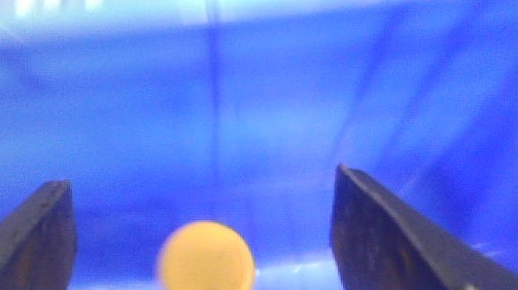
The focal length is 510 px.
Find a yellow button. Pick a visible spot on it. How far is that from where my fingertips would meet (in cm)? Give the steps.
Where the fingertips would meet: at (205, 212), depth ≈ 11.7 cm
Yellow button: at (206, 267), depth ≈ 23.0 cm
Ahead = object depth − fingertip depth = 23.0 − 11.7 = 11.3 cm
Right of the fingertips ≈ 0.3 cm
Down from the fingertips ≈ 5.6 cm
Distance = √(ahead² + right² + down²) = √(11.3² + 0.3² + 5.6²) = 12.6 cm
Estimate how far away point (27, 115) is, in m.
0.228
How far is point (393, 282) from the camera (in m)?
0.086
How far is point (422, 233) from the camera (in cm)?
8.4
